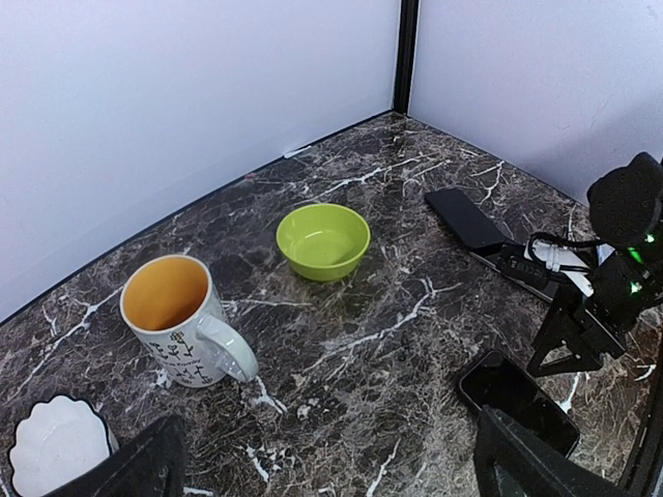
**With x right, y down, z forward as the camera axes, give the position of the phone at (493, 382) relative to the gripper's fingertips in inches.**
(7.0, 3.3, 9.3)

